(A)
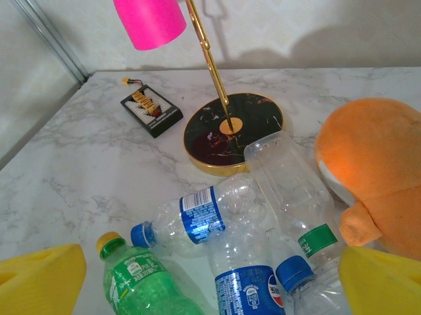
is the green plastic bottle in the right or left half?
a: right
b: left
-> b
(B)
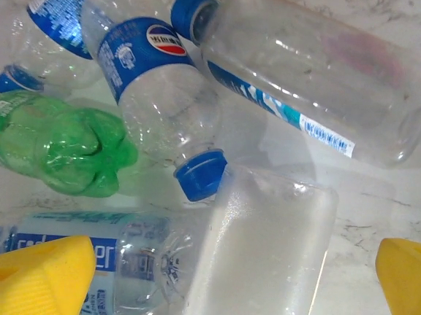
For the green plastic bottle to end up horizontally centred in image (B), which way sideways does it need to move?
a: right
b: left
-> a
